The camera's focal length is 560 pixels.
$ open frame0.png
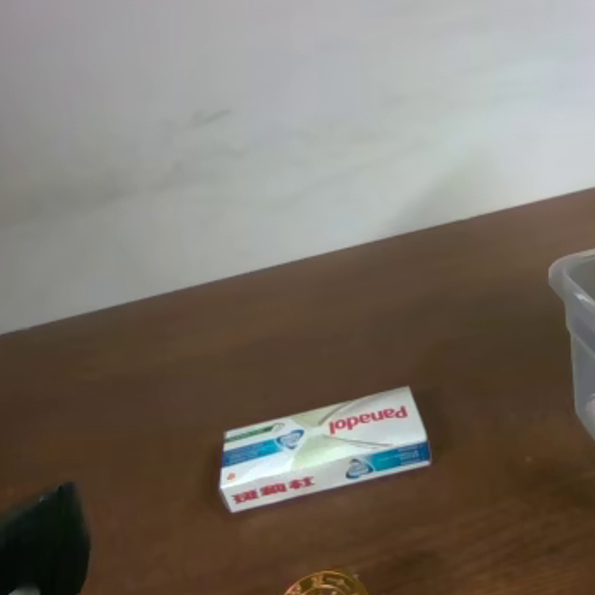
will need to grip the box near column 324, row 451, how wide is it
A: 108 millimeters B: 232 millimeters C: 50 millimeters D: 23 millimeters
C
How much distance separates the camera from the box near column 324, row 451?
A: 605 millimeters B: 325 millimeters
B
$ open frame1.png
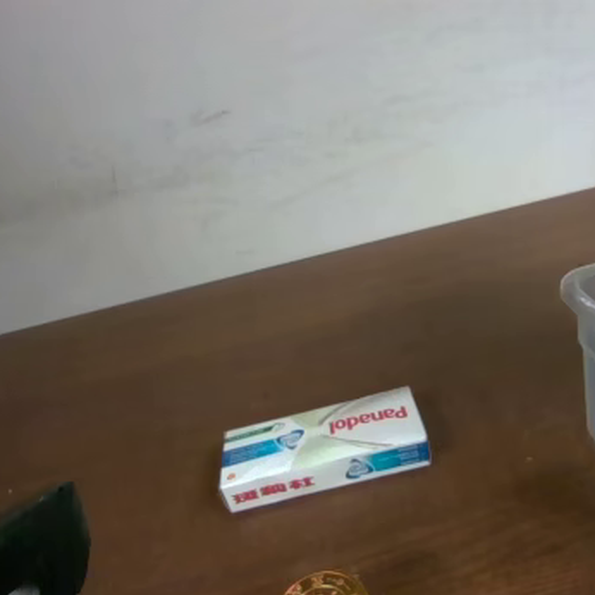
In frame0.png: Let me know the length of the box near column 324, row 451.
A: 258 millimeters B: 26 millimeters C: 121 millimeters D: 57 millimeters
C
